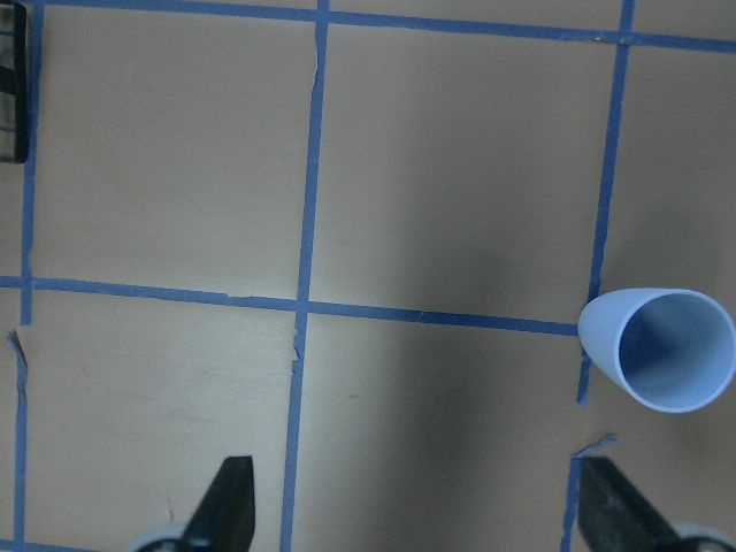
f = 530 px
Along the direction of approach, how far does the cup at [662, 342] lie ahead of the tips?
About 0.257 m.
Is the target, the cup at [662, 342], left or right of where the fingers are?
Right.
